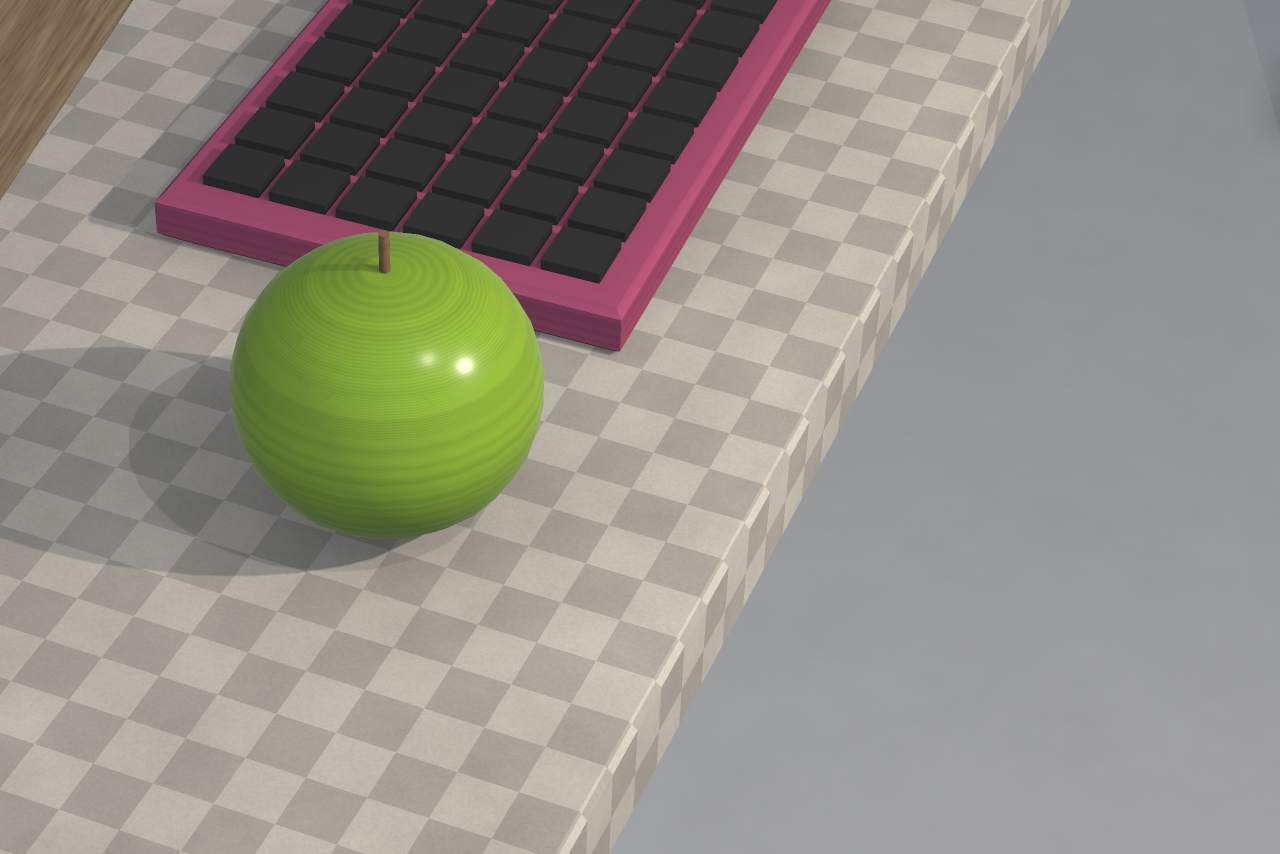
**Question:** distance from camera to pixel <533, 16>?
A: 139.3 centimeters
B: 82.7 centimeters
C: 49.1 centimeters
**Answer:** B

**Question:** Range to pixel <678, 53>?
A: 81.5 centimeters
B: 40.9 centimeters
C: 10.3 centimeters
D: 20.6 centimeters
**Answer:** A

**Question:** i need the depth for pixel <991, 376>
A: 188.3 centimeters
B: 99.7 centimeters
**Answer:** A

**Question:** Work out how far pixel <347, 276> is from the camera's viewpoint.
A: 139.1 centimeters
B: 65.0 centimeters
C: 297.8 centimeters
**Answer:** B

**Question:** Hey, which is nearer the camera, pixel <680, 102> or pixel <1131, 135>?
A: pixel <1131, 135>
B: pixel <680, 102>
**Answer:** B

